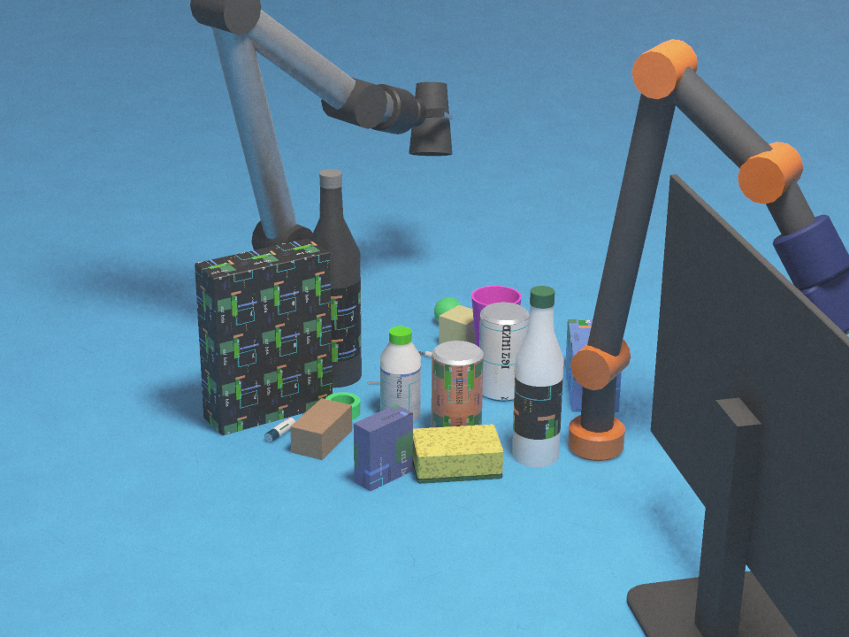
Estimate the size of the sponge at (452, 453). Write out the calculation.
True size ≈ 11.1 cm
Endpoints: (413, 456), (502, 451)
Apparent size = sqrt((502 - 413)^2 + (456 - 451)^2) = 89 px
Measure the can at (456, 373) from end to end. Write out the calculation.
True size ≈ 10.9 cm
Endpoints: (456, 426), (457, 341)
Apparent size = sqrt((457 - 456)^2 + (426 - 341)^2) = 85 px
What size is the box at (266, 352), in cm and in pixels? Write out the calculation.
True size ≈ 23.2 cm
Endpoints: (261, 249), (271, 421)
Apparent size = sqrt((271 - 261)^2 + (421 - 249)^2) = 172 px
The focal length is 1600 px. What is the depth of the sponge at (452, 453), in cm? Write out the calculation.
Distance from the camera = focal length * true size / apparent size = 1600 * 11.1 / 89 = 199.6 cm
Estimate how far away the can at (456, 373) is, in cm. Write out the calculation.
Distance from the camera = focal length * true size / apparent size = 1600 * 10.9 / 85 = 205.2 cm
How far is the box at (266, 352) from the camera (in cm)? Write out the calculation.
Distance from the camera = focal length * true size / apparent size = 1600 * 23.2 / 172 = 215.8 cm
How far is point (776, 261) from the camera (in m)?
2.624
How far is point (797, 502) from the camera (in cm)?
148.8
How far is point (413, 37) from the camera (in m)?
3.844
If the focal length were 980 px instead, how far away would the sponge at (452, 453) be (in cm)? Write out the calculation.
Distance from the camera = focal length * true size / apparent size = 980 * 11.1 / 89 = 122.2 cm
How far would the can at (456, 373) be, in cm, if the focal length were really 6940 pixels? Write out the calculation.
Distance from the camera = focal length * true size / apparent size = 6940 * 10.9 / 85 = 890.0 cm
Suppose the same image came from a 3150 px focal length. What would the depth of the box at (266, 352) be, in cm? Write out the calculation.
Distance from the camera = focal length * true size / apparent size = 3150 * 23.2 / 172 = 424.9 cm
